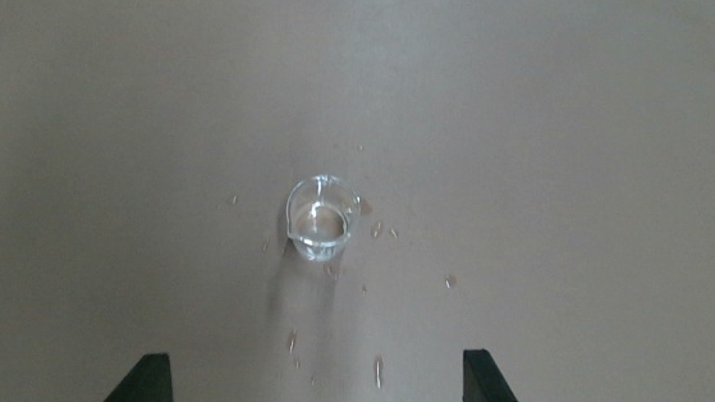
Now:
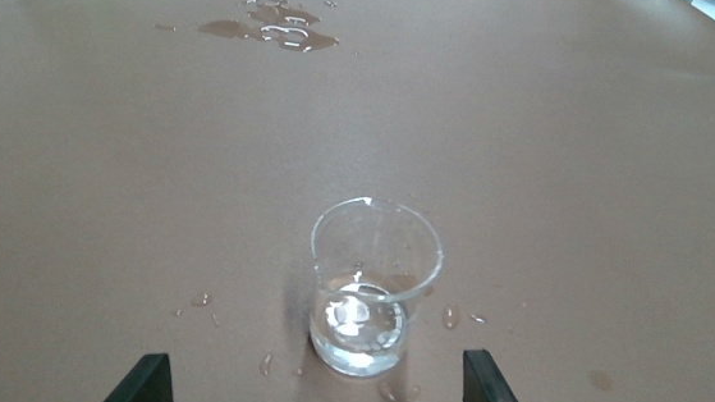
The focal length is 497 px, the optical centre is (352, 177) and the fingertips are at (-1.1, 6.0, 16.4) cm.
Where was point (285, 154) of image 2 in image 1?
[294, 82]
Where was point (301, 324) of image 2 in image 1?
[285, 231]
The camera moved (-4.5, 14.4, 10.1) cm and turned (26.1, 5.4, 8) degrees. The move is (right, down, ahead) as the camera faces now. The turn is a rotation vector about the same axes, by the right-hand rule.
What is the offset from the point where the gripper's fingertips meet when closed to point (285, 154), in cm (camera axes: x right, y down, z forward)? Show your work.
Match in image 1: (294, 82)
Lens distortion: small
With the camera's turn undone = (294, 82) rotated by (-26.1, -5.4, -8) degrees = (247, 326)
Shift in y = 326 − 154 = 172 px
Pixels from centre = 326 − 177 = 149 px
Depth = (focal length × move down − pixels from centre × move ahead) ÷ shift = (497 × 14.4 − 149 × 10.1) ÷ 172 = (7156.8 − 1504.9) ÷ 172 = 5651.9 ÷ 172 = 32.9 cm
Right of the camera = (x − centre x) × depth ÷ focal length = (285 − 352) × 32.9 ÷ 497 = -4.4 cm
Down from the camera = (y − centre y) × depth ÷ focal length = (154 − 177) × 32.9 ÷ 497 = -1.5 cm
Offset = (right, down, depth) − fingertips = (-4.4, -1.5, 32.9) − (-1.1, 6.0, 16.4) = (-3.3, -7.5, 16.5) cm
Is that point where the fingertips would close? no
